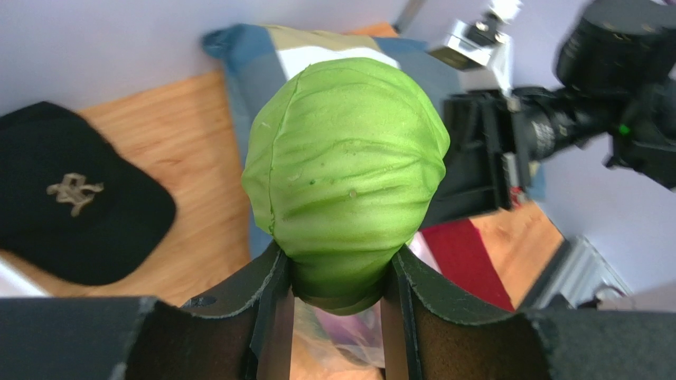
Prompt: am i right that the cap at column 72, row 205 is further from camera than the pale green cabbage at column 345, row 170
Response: Yes.

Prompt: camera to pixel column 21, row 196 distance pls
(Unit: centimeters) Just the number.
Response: 36.7

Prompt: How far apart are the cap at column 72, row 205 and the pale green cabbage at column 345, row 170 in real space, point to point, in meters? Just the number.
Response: 0.433

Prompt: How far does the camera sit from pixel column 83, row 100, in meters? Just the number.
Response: 0.495

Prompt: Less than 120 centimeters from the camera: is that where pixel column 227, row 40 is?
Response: Yes.

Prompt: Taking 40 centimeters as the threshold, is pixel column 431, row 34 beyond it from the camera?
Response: Yes.

